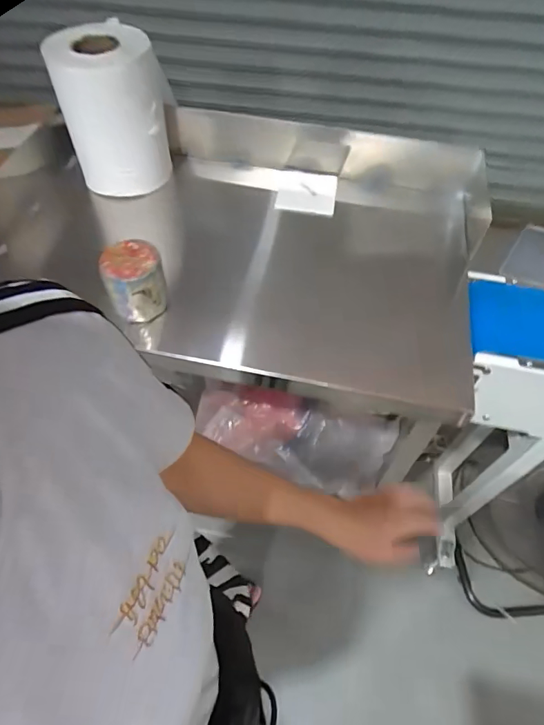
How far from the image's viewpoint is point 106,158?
810mm

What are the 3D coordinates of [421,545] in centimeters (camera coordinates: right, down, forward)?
(43.9, 53.8, 134.6)

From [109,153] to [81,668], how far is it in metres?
0.805

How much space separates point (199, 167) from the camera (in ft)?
3.134

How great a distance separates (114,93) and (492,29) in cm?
169.9

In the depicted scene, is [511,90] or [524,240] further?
[511,90]

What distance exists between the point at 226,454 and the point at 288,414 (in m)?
0.544

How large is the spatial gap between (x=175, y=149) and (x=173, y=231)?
249mm

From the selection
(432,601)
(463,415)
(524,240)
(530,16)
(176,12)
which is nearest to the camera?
(176,12)

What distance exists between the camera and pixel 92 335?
9.43 inches

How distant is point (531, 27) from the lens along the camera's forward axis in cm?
166.9

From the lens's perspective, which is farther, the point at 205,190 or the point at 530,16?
the point at 530,16

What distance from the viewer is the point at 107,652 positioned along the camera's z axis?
0.219m

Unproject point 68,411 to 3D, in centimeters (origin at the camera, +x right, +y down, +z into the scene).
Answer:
(-9.8, 2.4, 22.1)

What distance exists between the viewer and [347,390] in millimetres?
654

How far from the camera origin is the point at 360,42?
1.023 ft

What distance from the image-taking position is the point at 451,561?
4.213 ft

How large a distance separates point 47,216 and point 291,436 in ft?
2.102

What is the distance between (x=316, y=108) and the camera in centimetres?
46.2

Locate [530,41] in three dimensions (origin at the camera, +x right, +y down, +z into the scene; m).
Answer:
(0.950, -1.181, 1.684)

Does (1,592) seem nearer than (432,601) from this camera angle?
Yes

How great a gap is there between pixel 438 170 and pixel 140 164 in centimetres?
57.1

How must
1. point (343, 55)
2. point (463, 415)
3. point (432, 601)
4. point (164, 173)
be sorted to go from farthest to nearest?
point (432, 601) > point (164, 173) > point (463, 415) > point (343, 55)
